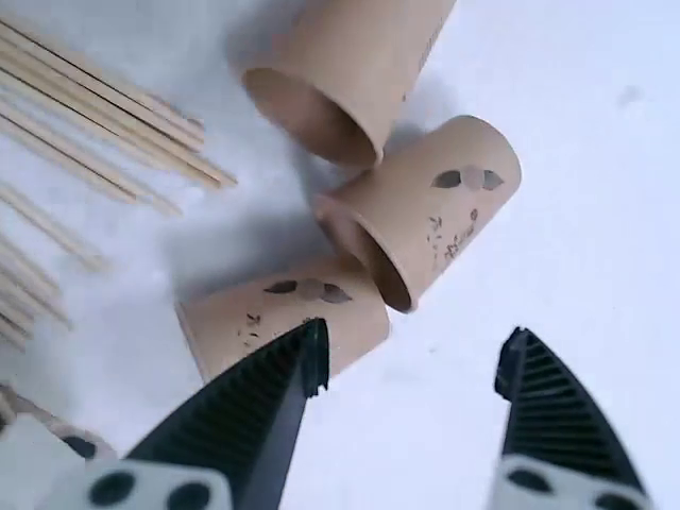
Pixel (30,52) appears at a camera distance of 21.6 cm.
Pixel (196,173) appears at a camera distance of 24.2 cm.
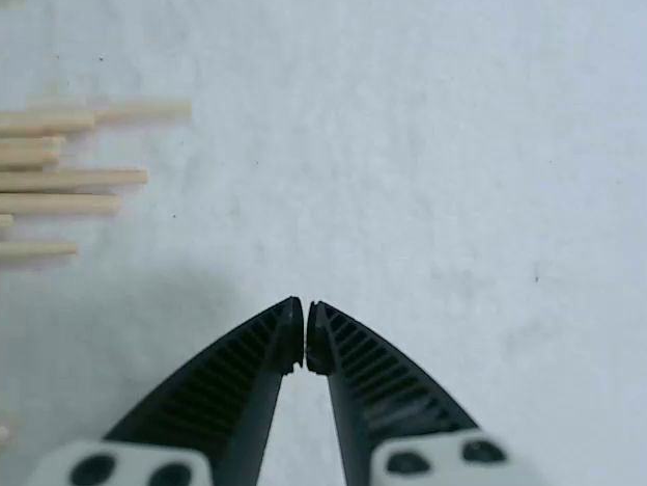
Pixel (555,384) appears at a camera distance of 18.7 cm.
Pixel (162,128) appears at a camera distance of 16.0 cm.
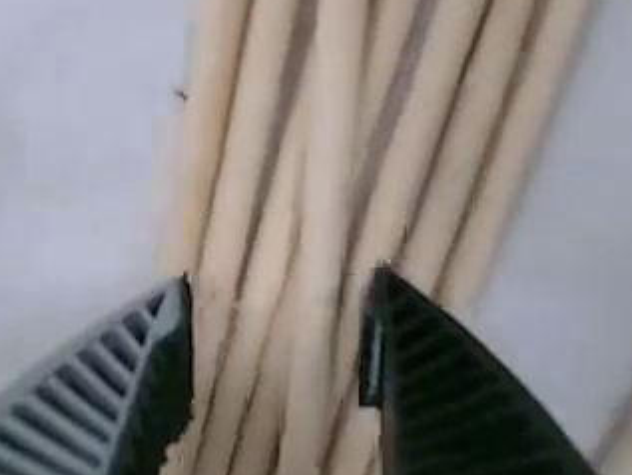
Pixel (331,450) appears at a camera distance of 15.0 cm.
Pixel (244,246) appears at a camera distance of 13.4 cm.
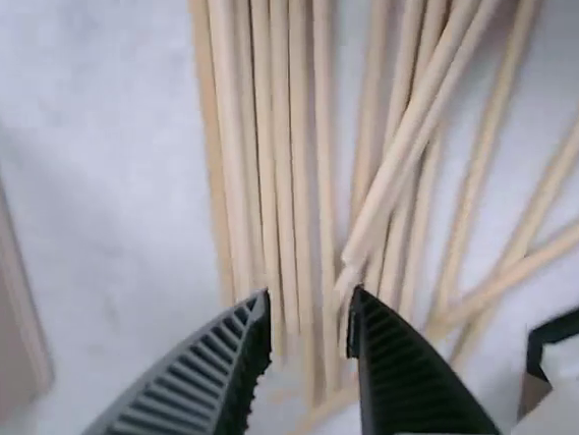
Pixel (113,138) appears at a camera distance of 17.1 cm.
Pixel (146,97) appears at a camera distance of 16.4 cm.
